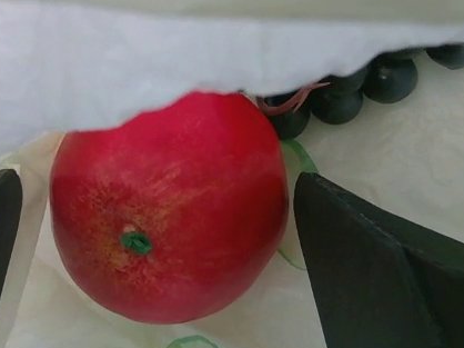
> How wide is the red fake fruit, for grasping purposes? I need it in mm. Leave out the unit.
64
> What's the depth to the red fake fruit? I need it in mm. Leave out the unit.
118
